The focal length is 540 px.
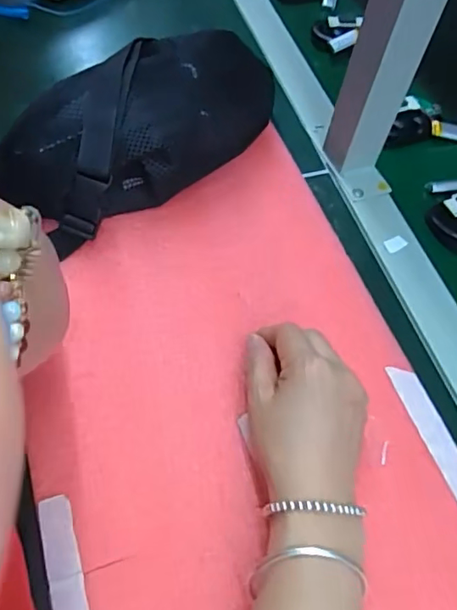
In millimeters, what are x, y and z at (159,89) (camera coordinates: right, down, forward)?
(-56, -176, 424)

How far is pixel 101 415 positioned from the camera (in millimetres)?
371

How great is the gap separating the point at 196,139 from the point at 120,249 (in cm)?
10.8

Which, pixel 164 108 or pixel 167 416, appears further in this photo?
pixel 164 108

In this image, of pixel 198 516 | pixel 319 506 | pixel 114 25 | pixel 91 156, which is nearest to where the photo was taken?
pixel 319 506

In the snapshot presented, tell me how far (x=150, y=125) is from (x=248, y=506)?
279mm

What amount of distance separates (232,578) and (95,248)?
0.827 ft

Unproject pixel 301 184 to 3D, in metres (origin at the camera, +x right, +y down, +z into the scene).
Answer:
(0.065, -0.110, 0.485)

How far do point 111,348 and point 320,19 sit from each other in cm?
48.2

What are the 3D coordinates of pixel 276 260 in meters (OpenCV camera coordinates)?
(0.039, -0.038, 0.448)

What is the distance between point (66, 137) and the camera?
408mm

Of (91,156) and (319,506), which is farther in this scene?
(91,156)

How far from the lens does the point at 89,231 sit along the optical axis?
41.4 centimetres

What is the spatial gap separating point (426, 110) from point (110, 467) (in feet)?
1.489

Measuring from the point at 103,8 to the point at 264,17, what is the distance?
7.56 inches

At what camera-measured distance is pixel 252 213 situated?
0.472m

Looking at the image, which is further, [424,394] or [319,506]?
[424,394]

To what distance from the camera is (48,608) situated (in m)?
0.315

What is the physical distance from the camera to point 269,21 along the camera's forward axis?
1.984ft

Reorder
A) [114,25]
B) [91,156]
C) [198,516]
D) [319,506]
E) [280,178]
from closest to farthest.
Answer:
1. [319,506]
2. [198,516]
3. [91,156]
4. [280,178]
5. [114,25]

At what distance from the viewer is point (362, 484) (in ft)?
1.195

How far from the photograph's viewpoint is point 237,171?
488mm

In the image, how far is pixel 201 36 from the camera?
0.469 m
